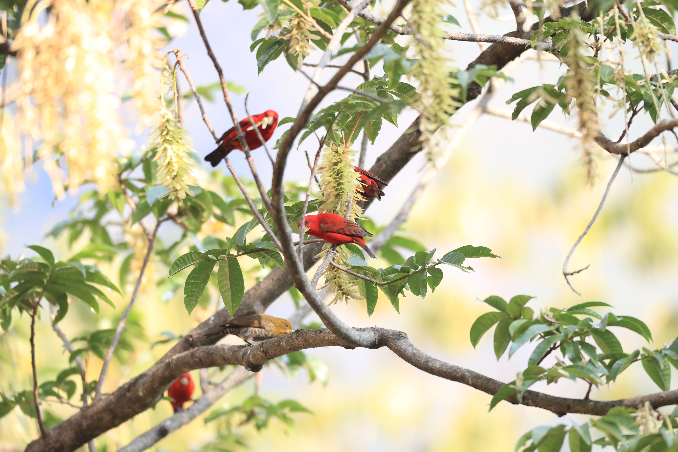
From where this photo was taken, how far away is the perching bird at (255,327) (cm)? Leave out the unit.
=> 137.9
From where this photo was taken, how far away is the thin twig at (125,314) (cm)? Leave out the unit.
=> 154.1
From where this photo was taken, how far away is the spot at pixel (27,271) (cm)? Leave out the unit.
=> 138.7
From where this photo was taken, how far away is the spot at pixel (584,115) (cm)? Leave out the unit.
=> 71.4
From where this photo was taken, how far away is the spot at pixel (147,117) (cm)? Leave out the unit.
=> 94.1
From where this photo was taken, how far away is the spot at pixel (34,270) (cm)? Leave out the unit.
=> 137.3
